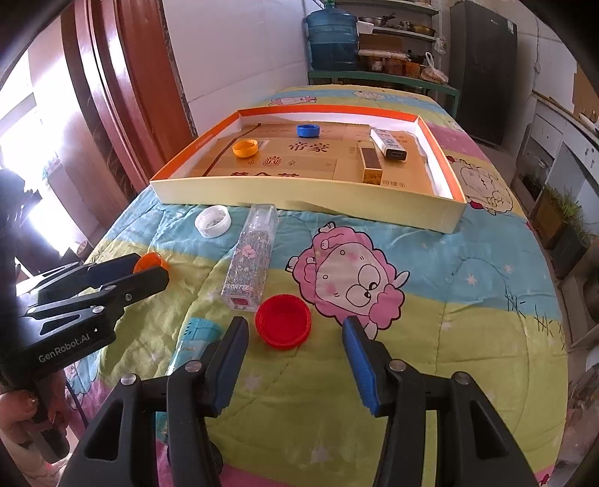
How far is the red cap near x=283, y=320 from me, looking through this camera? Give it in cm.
13 cm
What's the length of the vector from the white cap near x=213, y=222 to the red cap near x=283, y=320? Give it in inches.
4 in
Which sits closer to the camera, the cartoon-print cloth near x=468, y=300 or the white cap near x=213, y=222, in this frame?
the cartoon-print cloth
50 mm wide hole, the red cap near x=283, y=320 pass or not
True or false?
true
